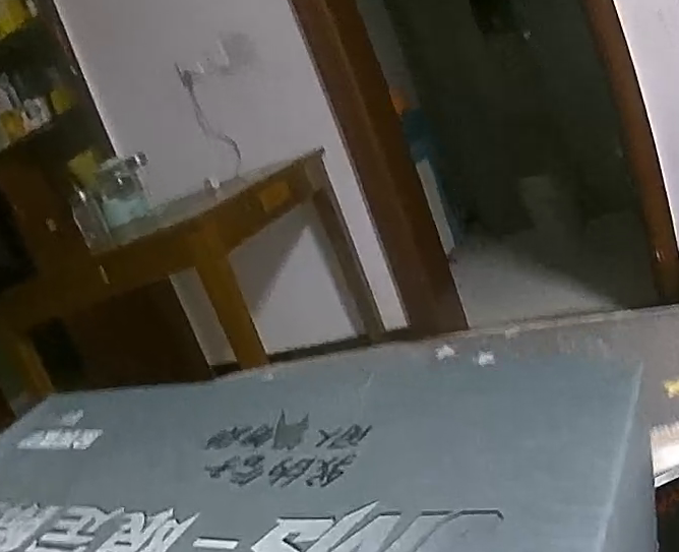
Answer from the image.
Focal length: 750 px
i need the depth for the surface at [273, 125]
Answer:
Around 2.36 meters
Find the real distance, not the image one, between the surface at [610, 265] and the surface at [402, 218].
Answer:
Around 0.95 meters
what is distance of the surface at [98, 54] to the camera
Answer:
Around 2.47 meters
